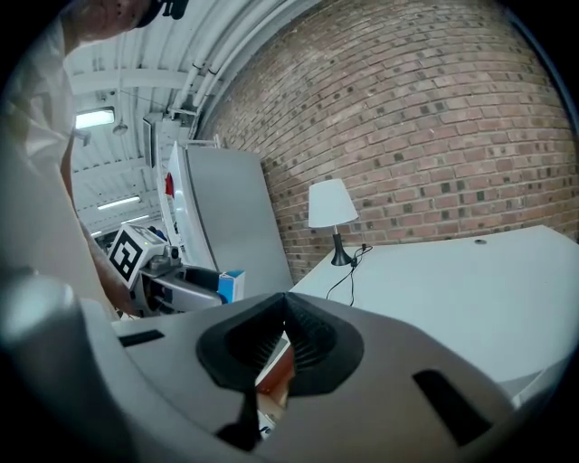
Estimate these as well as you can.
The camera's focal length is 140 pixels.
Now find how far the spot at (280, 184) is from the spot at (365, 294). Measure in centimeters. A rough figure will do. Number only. 85
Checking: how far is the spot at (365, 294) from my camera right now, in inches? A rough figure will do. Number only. 14
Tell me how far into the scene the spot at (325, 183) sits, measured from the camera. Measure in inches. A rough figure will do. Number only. 20
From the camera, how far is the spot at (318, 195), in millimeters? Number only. 520
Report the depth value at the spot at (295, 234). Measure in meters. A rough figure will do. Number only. 1.00
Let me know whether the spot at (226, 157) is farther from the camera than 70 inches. No.
